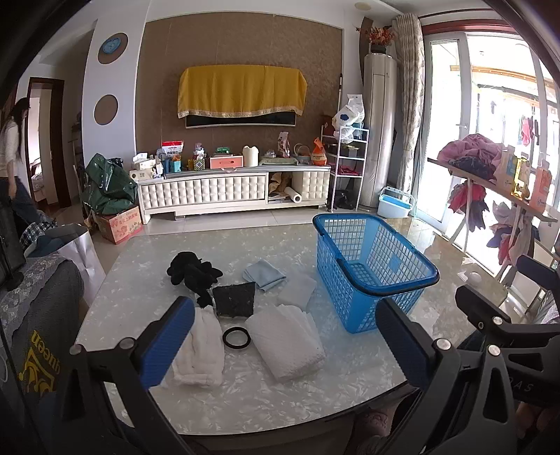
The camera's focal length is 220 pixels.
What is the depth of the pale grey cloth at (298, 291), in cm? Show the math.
Actual size ≈ 5.8 cm
Opposite edges: (284, 285), (310, 297)
Size in pixels = √((310 - 284)² + (297 - 285)²) = 29 px
Distance from the camera = focal length · actual size / size in pixels = 220 · 5.8 / 29 = 44.0 cm
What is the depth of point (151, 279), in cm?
42.9
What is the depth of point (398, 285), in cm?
25.8
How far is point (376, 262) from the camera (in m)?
0.48
